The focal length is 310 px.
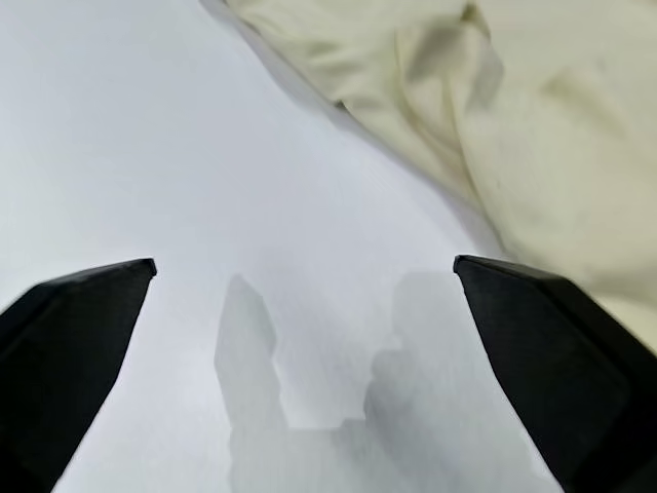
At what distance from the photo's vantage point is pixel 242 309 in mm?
136

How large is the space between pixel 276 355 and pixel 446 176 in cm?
11.2

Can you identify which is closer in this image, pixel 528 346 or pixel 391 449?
pixel 528 346

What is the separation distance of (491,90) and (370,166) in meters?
0.072

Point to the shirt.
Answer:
(534,122)

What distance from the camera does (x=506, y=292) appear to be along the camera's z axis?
7.6 cm

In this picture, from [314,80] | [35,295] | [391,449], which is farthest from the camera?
[314,80]

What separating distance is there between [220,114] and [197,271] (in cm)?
9.0

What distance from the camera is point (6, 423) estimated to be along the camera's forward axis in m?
0.051

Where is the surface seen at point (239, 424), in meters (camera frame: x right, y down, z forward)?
(-0.035, 0.064, 0.122)

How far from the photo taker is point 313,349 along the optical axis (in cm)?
12.8

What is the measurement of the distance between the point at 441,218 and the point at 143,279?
0.397ft

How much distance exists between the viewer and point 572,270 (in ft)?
0.406

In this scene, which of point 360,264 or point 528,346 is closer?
point 528,346

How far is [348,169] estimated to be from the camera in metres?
0.154

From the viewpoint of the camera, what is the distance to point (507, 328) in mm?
76

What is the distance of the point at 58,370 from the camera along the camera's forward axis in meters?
0.063

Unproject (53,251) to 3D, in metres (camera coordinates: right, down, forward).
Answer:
(-0.132, -0.004, 0.149)
